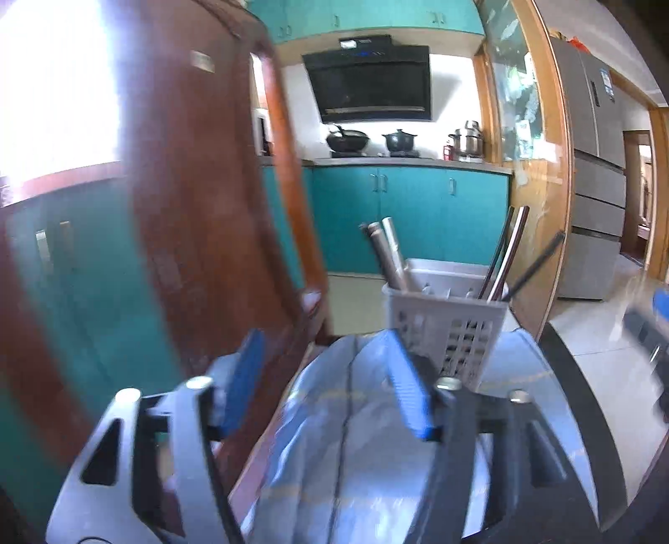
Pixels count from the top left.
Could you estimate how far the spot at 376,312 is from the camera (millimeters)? Roughly 1316mm.
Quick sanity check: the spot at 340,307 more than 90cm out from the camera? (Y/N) Y
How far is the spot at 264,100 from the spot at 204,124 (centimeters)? My estimate is 18.3cm.
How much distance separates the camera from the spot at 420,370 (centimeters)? Looks like 8.4cm.
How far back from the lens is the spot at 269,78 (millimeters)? 306mm.
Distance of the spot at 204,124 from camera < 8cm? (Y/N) N
